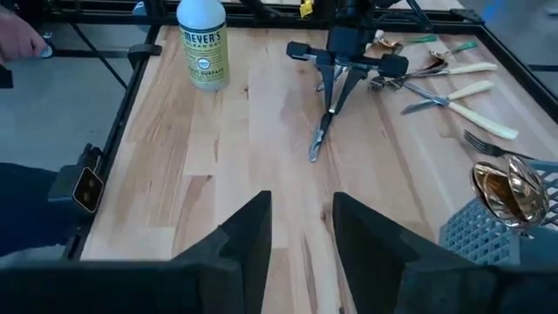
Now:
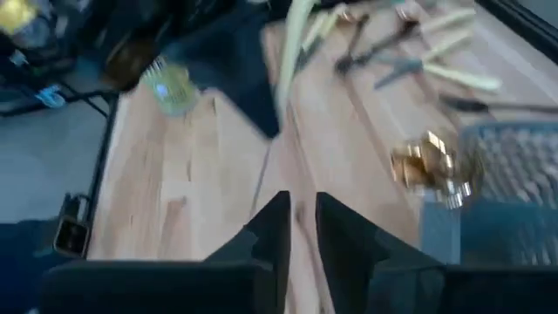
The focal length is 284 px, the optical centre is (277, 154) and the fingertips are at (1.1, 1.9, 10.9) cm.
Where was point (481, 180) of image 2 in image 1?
[544, 211]
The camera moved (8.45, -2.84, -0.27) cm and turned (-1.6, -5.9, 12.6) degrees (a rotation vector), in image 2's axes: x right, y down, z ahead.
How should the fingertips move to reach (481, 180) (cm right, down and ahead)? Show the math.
Same point in image 1: (544, 211)
Lens distortion: small
Without the rotation = (544, 211) rotated by (1.6, 5.9, -12.6) degrees = (610, 139)
Disparity in x = 610 - 481 = 129 px
Pixels from centre = 610 - 277 = 333 px
Depth = (focal length · move right - pixels from centre · move ahead) / disparity = (284 · 8.45 - 333 · (-0.27)) / 129 = (2399.8 - (-89.91)) / 129 = 2489.71 / 129 = 19.3 cm
Right of the camera = (x - centre x) · depth / focal length = (481 - 277) · 19.3 / 284 = 13.9 cm
Down from the camera = (y - centre y) · depth / focal length = (180 - 154) · 19.3 / 284 = 1.8 cm
From the fingertips = (right, down, depth) - fingertips = (13.9, 1.8, 19.3) - (1.1, 1.9, 10.9) = (12.8, -0.1, 8.4) cm
Between the fingers? no
